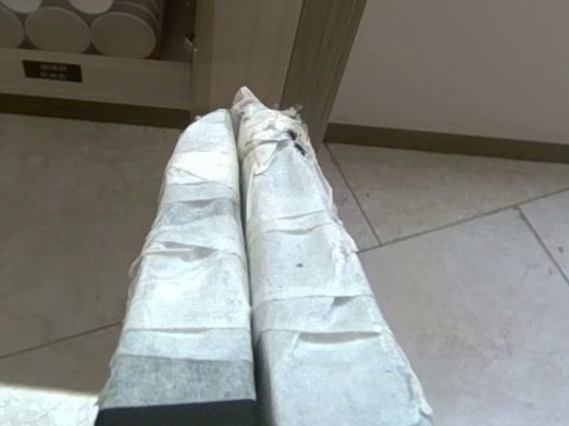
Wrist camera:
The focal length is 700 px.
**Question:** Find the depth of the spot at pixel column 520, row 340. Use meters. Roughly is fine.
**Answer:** 0.83 meters

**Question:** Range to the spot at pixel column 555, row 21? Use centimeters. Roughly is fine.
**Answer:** 75 centimeters

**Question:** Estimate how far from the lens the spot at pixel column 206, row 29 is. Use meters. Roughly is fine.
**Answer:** 0.72 meters

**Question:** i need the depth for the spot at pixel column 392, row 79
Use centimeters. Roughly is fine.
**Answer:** 83 centimeters

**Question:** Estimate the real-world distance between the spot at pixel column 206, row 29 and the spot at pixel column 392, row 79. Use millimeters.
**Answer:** 231 millimeters

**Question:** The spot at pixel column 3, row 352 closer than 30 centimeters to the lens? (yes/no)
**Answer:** No

